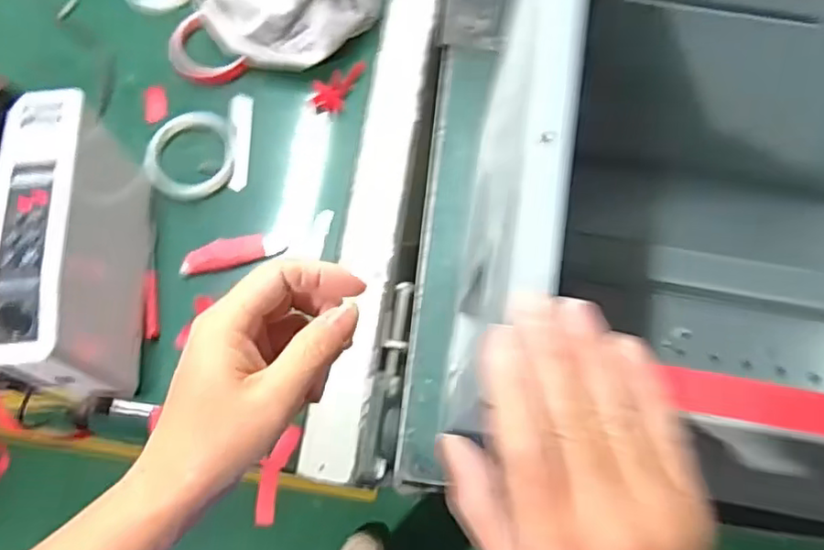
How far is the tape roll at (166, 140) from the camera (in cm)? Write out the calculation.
Opposite edges: (143, 159), (234, 159)
Actual span ≈ 8.9 cm
Span in pixels = 234 − 143 = 91 px
Focal length ≈ 640 px
Depth = focal length × actual span ÷ span in pixels = 640 × 8.9 ÷ 91 = 62.6 cm
